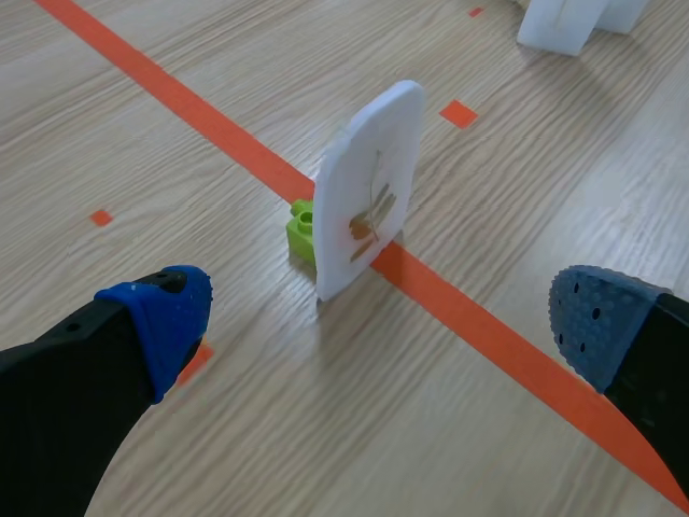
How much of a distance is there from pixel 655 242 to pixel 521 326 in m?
0.10

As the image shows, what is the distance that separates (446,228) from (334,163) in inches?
4.10

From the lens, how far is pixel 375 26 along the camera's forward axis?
0.957 ft

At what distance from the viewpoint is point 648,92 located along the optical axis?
0.909 feet

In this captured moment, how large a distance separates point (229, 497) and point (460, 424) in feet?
0.31

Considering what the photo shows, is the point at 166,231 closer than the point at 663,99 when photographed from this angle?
Yes

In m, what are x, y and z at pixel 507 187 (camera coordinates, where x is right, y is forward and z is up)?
(0.088, 0.232, 0.043)

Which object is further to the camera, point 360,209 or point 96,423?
point 360,209

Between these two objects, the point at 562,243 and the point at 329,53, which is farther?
the point at 329,53

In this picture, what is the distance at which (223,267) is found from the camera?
7.89 inches

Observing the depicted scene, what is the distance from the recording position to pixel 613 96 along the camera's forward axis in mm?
273

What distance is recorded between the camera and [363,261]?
7.71 inches

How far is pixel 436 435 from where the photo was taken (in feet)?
0.56

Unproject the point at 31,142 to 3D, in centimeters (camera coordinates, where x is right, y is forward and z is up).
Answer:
(-17.3, 22.9, 6.8)

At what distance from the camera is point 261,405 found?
173 mm

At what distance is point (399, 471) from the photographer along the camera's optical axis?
0.538 feet

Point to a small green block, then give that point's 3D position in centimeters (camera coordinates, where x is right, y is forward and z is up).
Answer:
[304, 229], at (-2.0, 19.3, 1.7)
